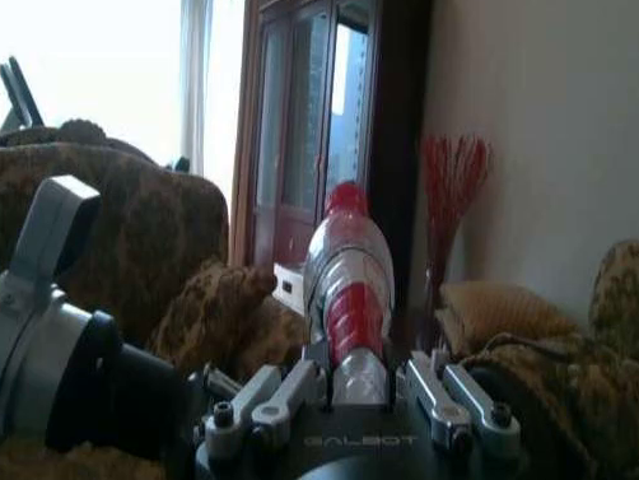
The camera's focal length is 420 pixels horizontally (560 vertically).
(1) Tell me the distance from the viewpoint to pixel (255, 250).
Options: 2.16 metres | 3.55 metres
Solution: 3.55 metres
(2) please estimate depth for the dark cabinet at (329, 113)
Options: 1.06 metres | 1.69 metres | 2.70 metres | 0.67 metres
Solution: 2.70 metres
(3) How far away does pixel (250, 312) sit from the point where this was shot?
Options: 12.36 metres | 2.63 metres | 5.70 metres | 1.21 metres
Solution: 1.21 metres
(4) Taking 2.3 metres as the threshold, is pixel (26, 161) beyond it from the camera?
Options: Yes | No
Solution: No
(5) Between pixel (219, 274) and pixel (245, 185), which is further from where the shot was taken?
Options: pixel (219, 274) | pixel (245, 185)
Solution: pixel (245, 185)
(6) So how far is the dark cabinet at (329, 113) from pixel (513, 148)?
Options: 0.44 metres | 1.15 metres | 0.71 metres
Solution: 1.15 metres
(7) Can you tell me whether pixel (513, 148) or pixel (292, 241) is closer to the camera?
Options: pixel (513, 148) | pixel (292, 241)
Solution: pixel (513, 148)
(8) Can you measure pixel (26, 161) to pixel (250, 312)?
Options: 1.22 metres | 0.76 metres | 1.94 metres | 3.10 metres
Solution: 0.76 metres
